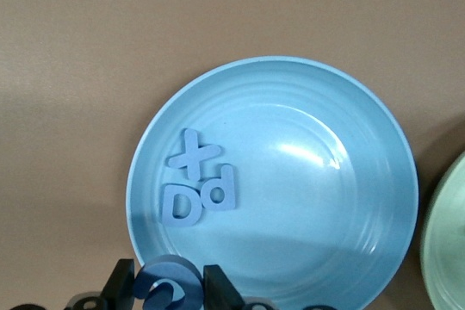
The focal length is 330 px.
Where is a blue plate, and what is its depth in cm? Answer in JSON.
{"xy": [316, 227], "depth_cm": 25.0}
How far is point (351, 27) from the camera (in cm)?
23.8
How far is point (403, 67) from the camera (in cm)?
24.0
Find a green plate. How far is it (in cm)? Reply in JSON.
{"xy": [443, 248], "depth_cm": 23.9}
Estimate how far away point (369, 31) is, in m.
0.238
